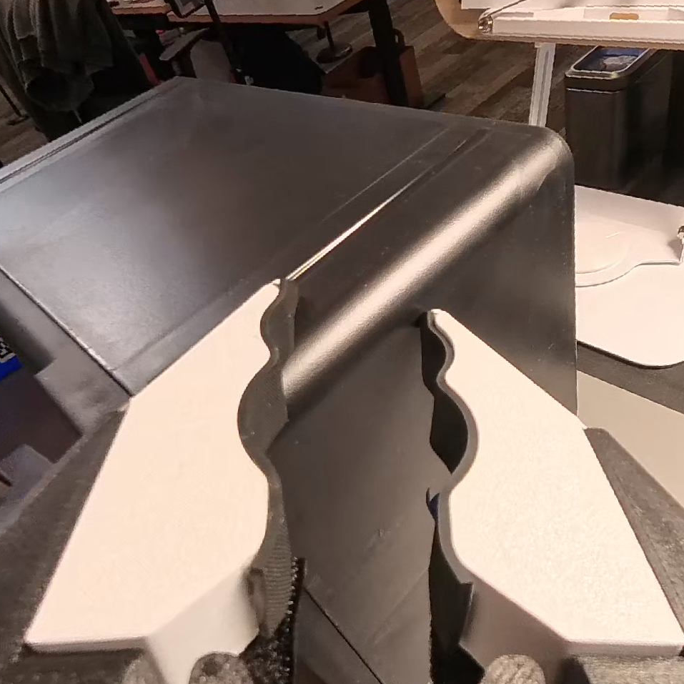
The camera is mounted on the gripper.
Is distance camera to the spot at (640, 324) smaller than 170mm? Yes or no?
No.
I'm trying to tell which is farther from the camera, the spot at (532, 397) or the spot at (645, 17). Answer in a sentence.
It would be the spot at (645, 17).
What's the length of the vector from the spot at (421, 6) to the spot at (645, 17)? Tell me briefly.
roughly 4266mm
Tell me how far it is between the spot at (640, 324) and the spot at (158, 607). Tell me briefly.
approx 392mm
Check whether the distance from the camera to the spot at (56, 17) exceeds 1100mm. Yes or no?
Yes.
